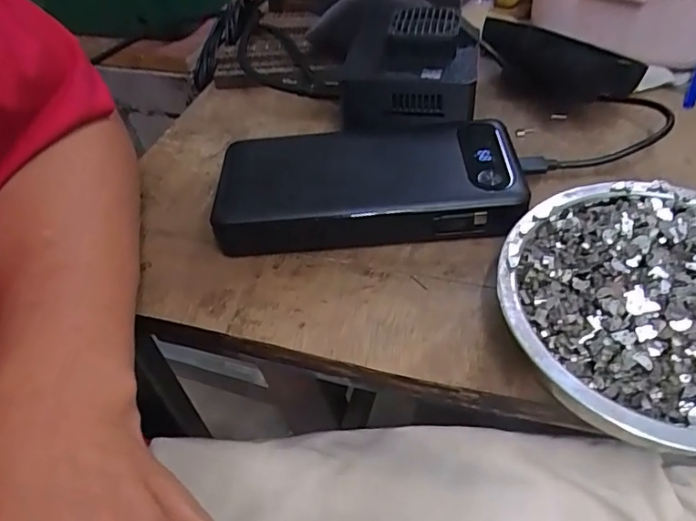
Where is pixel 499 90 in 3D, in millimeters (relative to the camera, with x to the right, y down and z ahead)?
(100, -112, 353)

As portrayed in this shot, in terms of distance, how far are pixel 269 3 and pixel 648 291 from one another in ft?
1.342

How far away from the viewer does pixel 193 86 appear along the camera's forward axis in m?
0.516

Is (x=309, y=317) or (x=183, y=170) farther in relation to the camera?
(x=183, y=170)

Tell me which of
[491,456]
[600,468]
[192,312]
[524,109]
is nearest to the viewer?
[600,468]

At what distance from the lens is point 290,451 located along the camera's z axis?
24.2 cm

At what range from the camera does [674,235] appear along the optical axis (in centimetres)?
22.3

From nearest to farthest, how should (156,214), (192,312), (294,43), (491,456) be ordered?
(491,456) → (192,312) → (156,214) → (294,43)

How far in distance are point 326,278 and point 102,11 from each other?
18.28 inches

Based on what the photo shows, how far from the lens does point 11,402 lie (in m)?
0.172

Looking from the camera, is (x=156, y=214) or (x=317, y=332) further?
(x=156, y=214)

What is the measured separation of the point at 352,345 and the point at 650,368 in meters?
0.114

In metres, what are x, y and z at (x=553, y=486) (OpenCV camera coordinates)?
(0.081, 0.089, 0.211)

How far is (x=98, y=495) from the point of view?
0.521ft

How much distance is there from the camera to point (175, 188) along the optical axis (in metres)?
0.319

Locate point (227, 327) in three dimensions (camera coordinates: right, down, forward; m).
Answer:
(-0.055, 0.031, 0.245)

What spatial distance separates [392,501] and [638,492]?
93 millimetres

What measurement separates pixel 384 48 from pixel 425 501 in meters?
0.242

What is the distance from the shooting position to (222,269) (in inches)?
10.68

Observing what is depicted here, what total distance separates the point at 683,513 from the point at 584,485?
3.3 centimetres

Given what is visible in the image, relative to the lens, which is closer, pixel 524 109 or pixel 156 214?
pixel 156 214

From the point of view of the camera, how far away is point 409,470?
0.756 feet

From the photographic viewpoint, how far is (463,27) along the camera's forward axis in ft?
1.012
